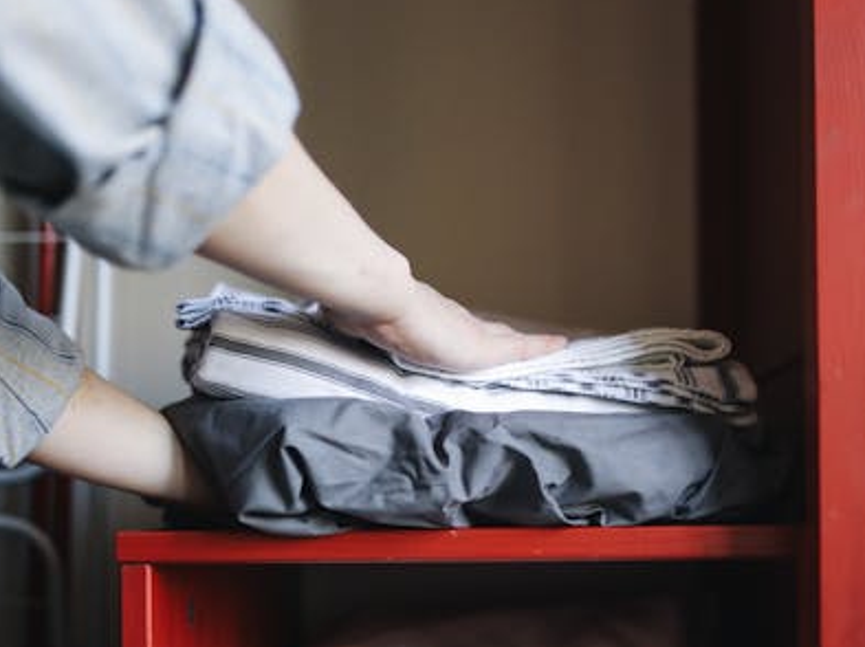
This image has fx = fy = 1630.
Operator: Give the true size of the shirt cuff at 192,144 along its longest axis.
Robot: 12.5 centimeters.
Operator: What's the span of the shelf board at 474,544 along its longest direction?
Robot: 40.8 centimeters.
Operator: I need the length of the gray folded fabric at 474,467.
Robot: 35.2 centimeters.
